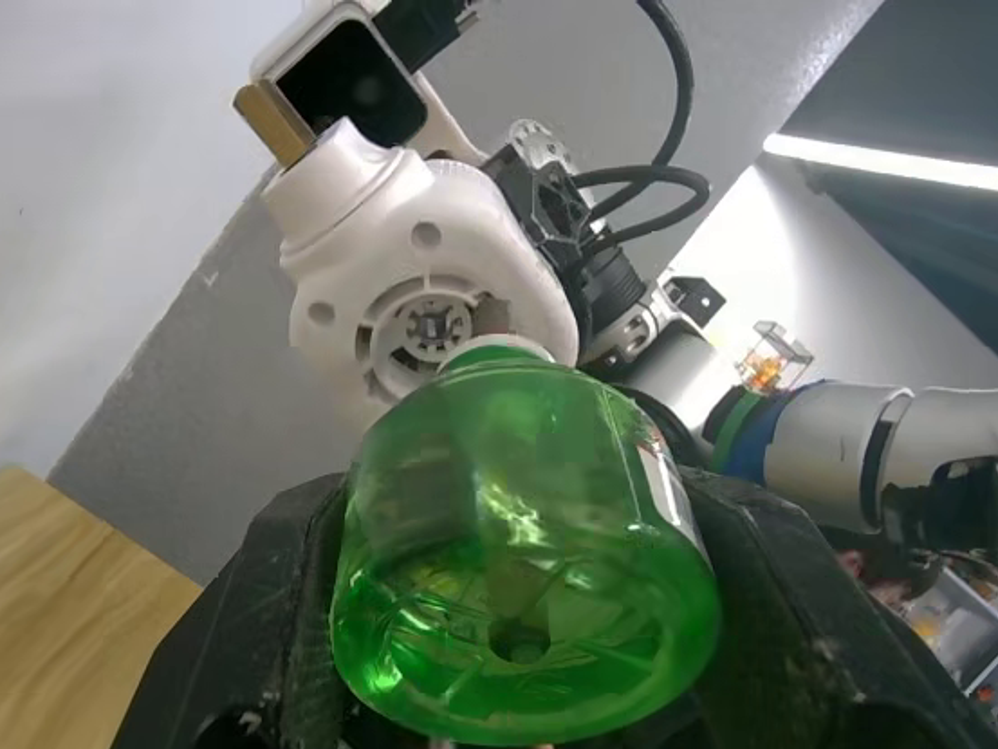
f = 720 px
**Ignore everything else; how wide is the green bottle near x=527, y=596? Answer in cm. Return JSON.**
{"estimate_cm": 3.9}

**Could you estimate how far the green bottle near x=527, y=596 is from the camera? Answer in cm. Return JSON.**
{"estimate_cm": 7.3}

